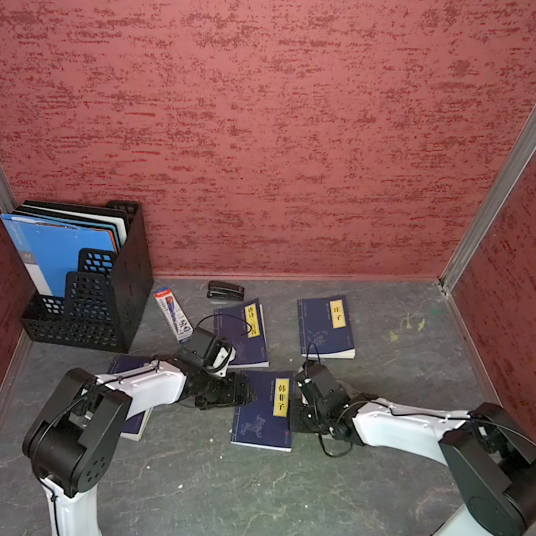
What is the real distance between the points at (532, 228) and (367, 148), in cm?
40.6
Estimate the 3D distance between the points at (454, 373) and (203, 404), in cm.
63.4
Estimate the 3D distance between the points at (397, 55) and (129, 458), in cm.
96.1
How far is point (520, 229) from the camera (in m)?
0.979
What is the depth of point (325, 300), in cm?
118.3
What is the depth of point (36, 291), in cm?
106.5
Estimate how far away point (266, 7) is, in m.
0.746
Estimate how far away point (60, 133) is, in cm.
93.0
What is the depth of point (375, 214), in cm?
108.7
